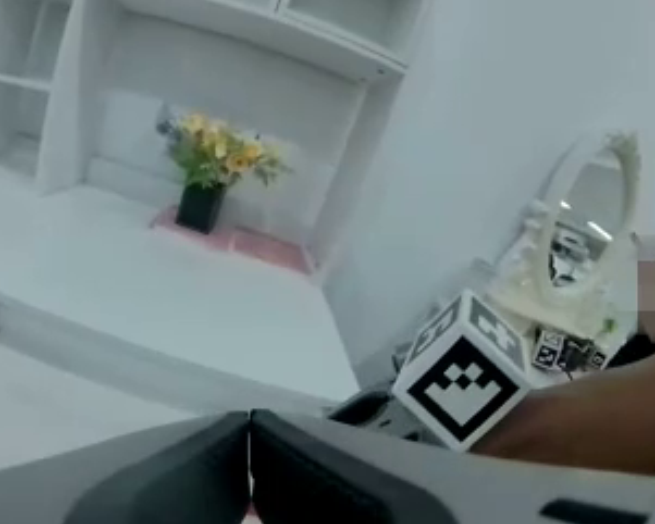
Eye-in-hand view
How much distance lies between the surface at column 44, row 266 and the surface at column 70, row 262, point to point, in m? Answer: 0.049
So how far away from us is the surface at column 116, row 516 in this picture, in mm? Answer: 42
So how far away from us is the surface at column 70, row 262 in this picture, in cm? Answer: 43.4
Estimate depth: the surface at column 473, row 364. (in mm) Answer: 197
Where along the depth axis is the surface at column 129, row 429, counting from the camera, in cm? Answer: 36.8
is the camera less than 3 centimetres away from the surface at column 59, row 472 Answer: no
